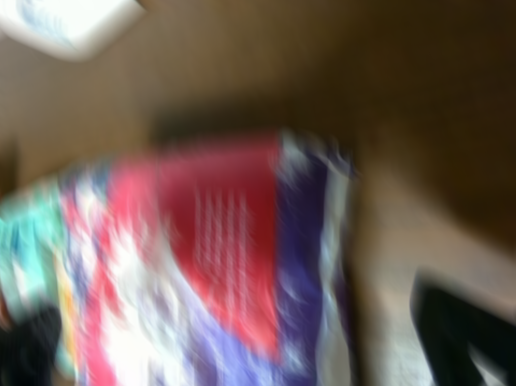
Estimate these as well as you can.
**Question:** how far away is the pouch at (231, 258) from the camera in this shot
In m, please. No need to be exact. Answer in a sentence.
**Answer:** Its depth is about 0.11 m.

